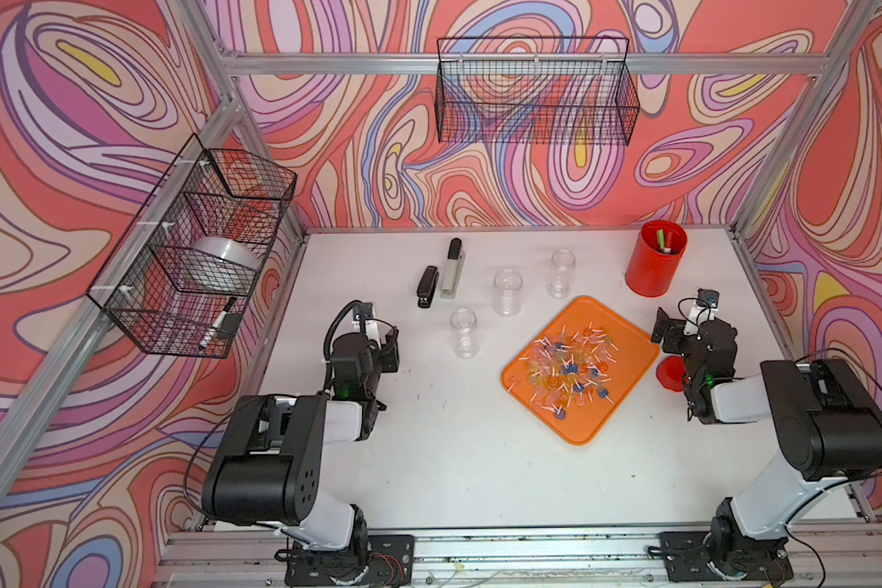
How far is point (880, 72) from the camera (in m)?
0.811
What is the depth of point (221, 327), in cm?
73.0
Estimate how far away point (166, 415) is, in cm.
78.1
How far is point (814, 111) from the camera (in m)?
0.976
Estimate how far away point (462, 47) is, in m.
0.908
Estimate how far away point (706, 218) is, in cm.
126.1
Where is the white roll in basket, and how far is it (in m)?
(211, 262), 0.711 m
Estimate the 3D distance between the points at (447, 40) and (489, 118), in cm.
18.4
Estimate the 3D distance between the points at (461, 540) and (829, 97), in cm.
110.5
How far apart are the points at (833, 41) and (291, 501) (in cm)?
115.9
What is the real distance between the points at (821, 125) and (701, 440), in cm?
69.4
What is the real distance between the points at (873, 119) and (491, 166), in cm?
74.9
